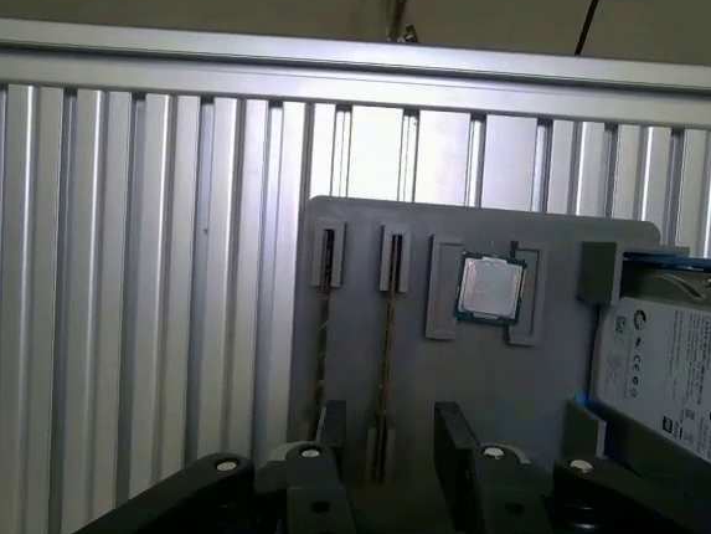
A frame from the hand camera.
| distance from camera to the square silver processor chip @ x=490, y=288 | 26.7 centimetres. |
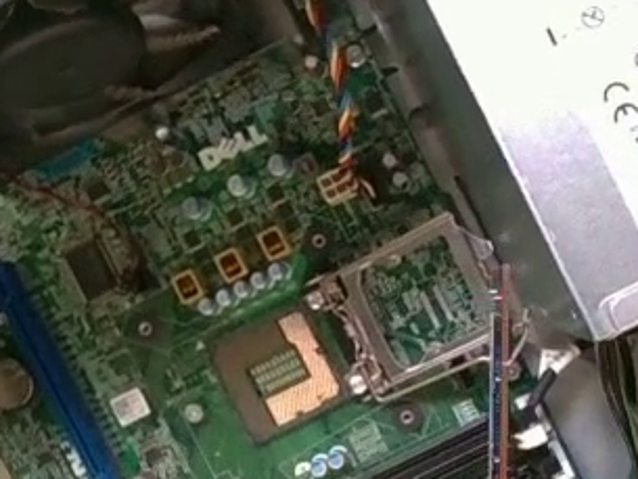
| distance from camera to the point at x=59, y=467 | 33.0 centimetres. |
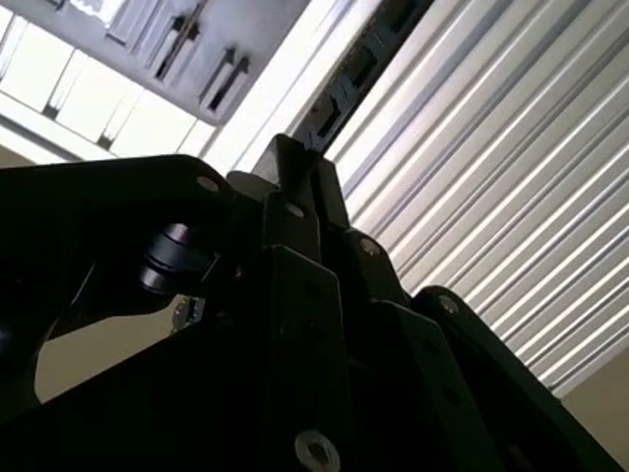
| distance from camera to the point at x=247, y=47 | 34.3 centimetres. |
